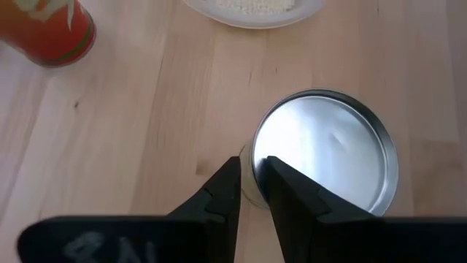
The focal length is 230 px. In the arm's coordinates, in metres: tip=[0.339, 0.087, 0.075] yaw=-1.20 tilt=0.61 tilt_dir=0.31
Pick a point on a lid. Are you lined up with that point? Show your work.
Lid: pixel (343, 145)
Spot straight below the gripper: (241, 179)
Offset right in the image: about 0.046 m
Offset up in the image: about 0.013 m
Image right, in the arm's axes = (cos(yaw), sin(yaw)) = (cos(-1.20), sin(-1.20)) = (0.362, -0.932)
Image up, in the arm's axes = (-sin(yaw), cos(yaw)) = (0.932, 0.362)
Move = offset right * image right + offset up * image up = 0.046 * (0.362, -0.932) + 0.013 * (0.932, 0.362) = (0.029, -0.038) m
Goal = tip + move = (0.339, 0.087) + (0.029, -0.038) = (0.368, 0.049) m
Distance to move = sqrt(0.029^2 + (-0.038)^2) = 0.048 m
Lined up (within 0.02 m)? 0.048 >= 0.02, so no
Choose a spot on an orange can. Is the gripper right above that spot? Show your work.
Orange can: pixel (47, 28)
Spot straight below the gripper: (241, 179)
Offset right in the image: about -0.149 m
Offset up in the image: about 0.111 m
Image right, in the arm's axes = (cos(yaw), sin(yaw)) = (cos(-1.20), sin(-1.20)) = (0.362, -0.932)
Image up, in the arm's axes = (-sin(yaw), cos(yaw)) = (0.932, 0.362)
Move = offset right * image right + offset up * image up = -0.149 * (0.362, -0.932) + 0.111 * (0.932, 0.362) = (0.050, 0.179) m
Goal = tip + move = (0.339, 0.087) + (0.050, 0.179) = (0.389, 0.266) m
Distance to move = sqrt(0.050^2 + 0.179^2) = 0.186 m
Lined up (within 0.02 m)? 0.186 >= 0.02, so no
